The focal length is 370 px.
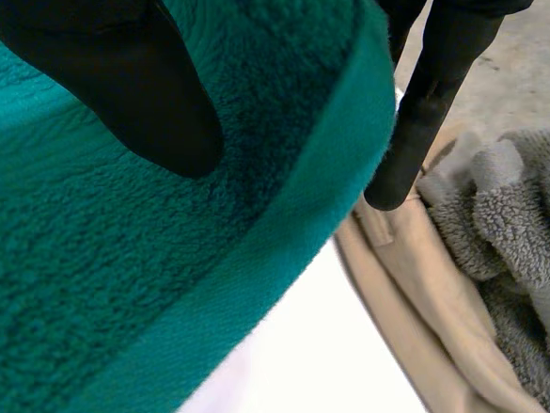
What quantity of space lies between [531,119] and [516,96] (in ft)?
0.125

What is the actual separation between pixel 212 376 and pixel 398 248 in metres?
0.119

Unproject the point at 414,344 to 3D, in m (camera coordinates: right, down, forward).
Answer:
(0.077, 0.077, 0.208)

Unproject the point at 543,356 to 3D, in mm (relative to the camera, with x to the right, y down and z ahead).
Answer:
(132, 73, 183)

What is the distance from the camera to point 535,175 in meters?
0.164

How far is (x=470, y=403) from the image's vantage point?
0.647 ft

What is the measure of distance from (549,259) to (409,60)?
0.443m

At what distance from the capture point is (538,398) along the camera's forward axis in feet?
0.604

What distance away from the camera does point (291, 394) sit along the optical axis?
6.41 inches

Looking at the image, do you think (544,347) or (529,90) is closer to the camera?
(544,347)

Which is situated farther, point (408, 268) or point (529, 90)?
point (529, 90)

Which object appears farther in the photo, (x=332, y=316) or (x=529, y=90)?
(x=529, y=90)

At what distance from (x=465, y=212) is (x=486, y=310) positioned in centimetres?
5.6

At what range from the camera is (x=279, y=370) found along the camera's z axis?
16.5 centimetres

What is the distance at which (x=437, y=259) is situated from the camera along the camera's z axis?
0.197 metres

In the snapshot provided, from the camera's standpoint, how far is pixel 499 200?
0.170 metres

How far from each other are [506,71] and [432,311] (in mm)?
431

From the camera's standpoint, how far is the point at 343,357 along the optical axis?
193 millimetres

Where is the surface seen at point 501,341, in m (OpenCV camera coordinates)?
(0.119, 0.071, 0.195)

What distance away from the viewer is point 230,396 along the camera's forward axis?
0.478ft

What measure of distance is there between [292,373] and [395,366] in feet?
0.252
